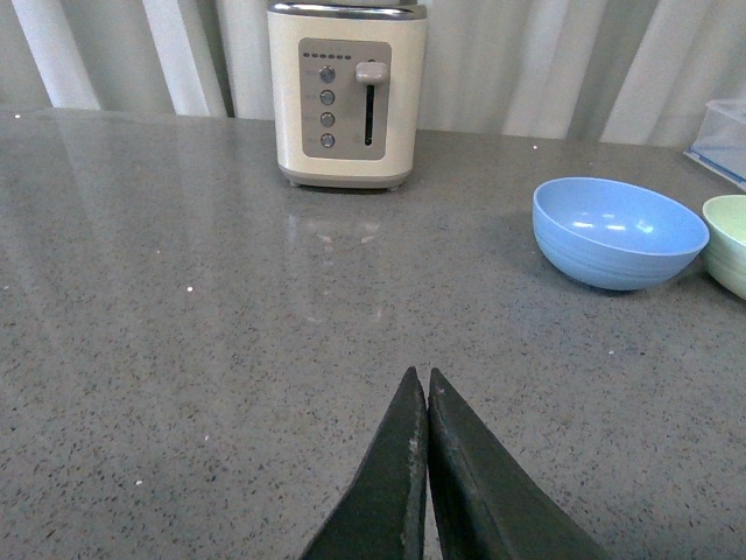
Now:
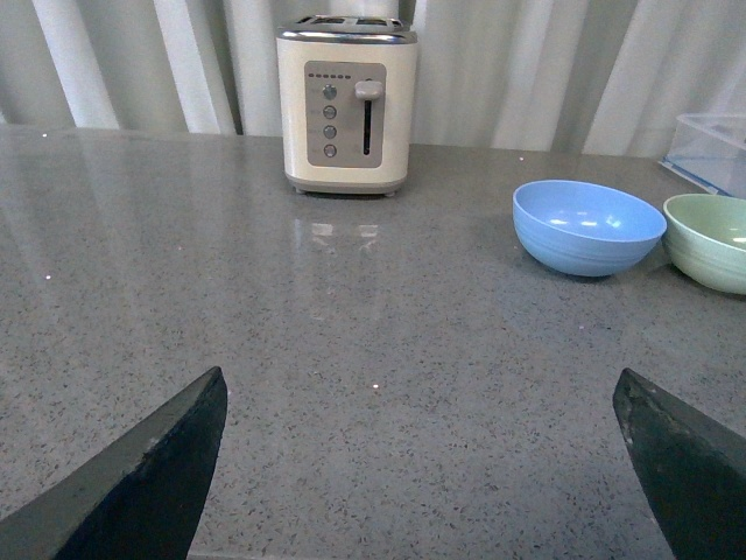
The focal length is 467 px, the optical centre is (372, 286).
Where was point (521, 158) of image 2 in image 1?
[535, 146]
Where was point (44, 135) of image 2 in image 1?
[17, 117]
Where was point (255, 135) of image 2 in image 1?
[247, 119]
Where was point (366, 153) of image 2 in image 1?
[368, 143]
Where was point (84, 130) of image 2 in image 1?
[61, 110]
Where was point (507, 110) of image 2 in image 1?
[520, 93]
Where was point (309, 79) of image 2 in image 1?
[304, 60]
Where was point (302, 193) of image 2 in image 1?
[297, 186]
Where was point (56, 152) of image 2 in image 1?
[29, 135]
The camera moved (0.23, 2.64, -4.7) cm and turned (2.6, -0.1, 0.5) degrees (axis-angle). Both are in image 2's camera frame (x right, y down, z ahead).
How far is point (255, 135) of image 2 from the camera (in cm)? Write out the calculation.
In image 1: (247, 119)
Lens distortion: small
Corrected for the turn = (247, 119) rotated by (-2.6, 0.1, -0.5) degrees = (248, 144)
Shift in y = 144 - 135 = 9 px, too small to triangulate
Depth by eye ≈ 79.6 cm
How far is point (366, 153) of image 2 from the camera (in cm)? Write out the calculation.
In image 1: (368, 143)
Lens distortion: small
Corrected for the turn = (368, 143) rotated by (-2.6, 0.1, -0.5) degrees = (368, 166)
Shift in y = 166 - 153 = 13 px
Pixels from centre = 166 - 286 = -120 px
Depth = (focal length * move down - pixels from centre * move ahead) / shift = (467 * 2.64 - (-120) * (-4.7)) / 13 = (1232.88 - 564) / 13 = 668.88 / 13 = 51.5 cm
